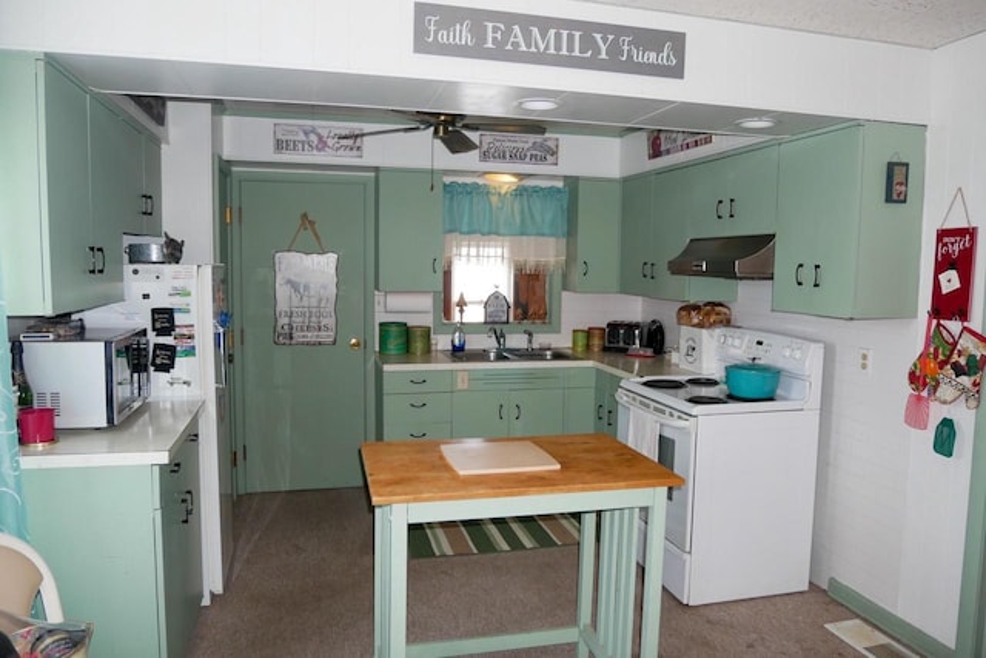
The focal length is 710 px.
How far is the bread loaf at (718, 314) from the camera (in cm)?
437.7
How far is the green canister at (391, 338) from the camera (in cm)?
504.3
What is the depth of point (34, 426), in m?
2.488
